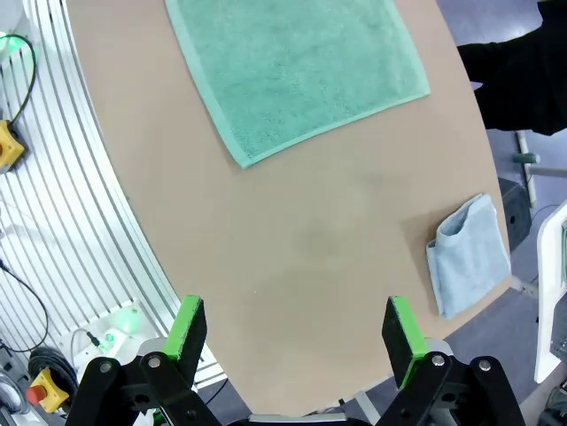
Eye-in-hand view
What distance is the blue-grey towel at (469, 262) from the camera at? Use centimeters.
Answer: About 50.9 cm.
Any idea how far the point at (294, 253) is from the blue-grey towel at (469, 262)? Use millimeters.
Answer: About 323 mm.
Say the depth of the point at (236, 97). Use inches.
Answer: About 16.2 in.
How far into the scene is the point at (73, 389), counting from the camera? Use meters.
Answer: About 0.534 m.
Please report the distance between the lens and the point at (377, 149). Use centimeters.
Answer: About 46.4 cm.
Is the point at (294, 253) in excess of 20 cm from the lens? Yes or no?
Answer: Yes.
